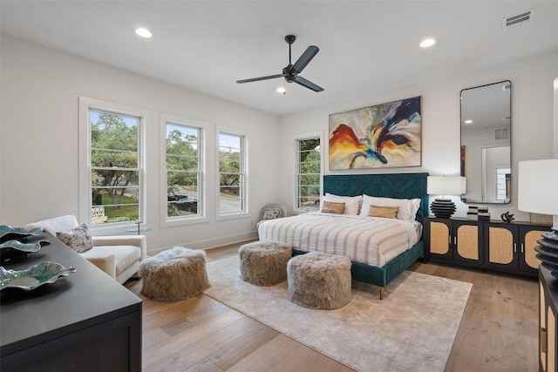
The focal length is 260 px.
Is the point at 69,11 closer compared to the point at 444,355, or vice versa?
the point at 444,355

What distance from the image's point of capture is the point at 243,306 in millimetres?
2625

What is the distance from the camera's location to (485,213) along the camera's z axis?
3.67 m

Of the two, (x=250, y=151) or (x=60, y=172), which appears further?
(x=250, y=151)

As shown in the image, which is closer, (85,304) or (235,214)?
(85,304)

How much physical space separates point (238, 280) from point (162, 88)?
340 cm

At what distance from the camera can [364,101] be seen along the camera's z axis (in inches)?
200

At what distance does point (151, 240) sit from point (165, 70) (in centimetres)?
270

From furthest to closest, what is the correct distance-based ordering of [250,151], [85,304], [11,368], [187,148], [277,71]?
[250,151]
[187,148]
[277,71]
[85,304]
[11,368]

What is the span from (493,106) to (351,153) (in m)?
2.27

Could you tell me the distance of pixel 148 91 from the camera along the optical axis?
13.8 ft

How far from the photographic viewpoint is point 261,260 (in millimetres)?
3143

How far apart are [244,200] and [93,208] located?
111 inches

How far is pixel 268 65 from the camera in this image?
3.73 meters

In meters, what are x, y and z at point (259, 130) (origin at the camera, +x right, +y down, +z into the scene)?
(-0.46, -1.31, 6.04)

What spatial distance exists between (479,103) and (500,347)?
3.42 m

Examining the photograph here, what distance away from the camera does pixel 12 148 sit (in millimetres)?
3008

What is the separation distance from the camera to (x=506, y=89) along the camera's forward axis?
12.1 ft

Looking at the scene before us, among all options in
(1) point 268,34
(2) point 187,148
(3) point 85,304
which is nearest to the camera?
(3) point 85,304

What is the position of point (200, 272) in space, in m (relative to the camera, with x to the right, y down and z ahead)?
(-0.90, 0.99, 2.95)

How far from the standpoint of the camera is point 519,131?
11.8 feet

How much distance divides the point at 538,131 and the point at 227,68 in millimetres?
4385

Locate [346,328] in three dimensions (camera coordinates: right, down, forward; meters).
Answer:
(0.58, 1.23, 2.21)
